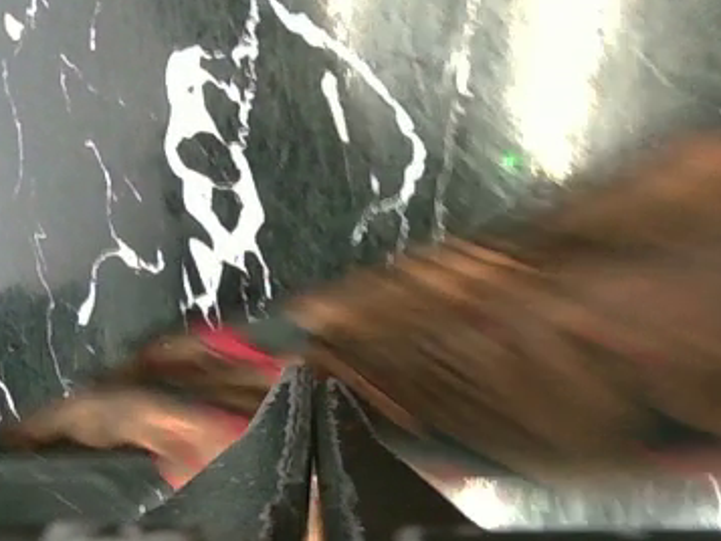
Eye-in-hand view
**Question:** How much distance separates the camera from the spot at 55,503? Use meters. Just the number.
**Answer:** 0.175

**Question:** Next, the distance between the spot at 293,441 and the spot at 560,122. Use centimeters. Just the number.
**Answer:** 5.8

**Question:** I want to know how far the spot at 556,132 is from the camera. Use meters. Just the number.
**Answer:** 0.113

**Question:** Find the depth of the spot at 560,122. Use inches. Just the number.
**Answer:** 4.4

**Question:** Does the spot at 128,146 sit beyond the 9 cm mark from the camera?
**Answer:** Yes

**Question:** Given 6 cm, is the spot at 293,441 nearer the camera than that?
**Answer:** No

